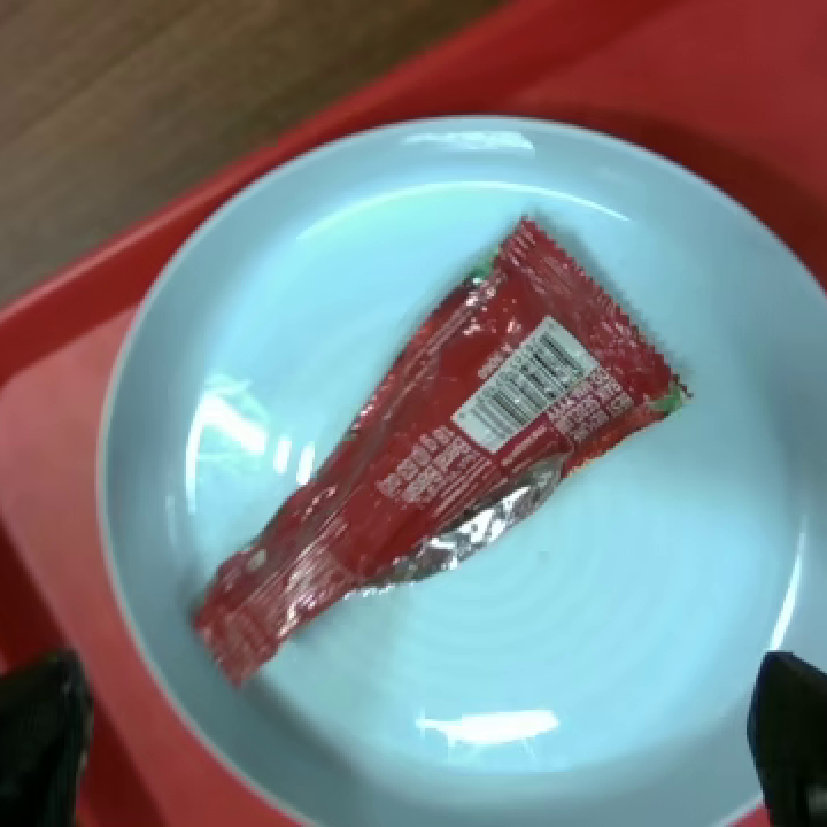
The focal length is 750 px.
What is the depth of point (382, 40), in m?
0.179
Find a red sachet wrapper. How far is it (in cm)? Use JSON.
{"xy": [529, 377], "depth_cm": 17.2}
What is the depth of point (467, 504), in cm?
17.9
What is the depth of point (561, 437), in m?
0.175
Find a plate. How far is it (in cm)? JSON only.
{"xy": [520, 692], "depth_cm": 19.6}
